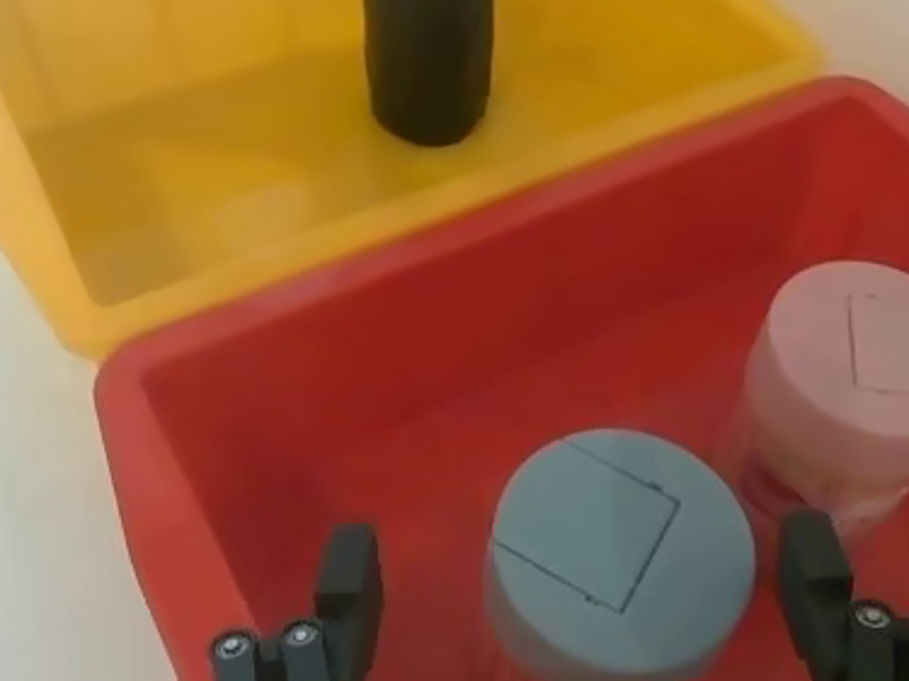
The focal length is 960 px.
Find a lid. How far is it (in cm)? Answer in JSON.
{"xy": [621, 546], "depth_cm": 17.5}
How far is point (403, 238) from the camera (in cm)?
23.8
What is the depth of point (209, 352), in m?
0.216
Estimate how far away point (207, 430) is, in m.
0.232
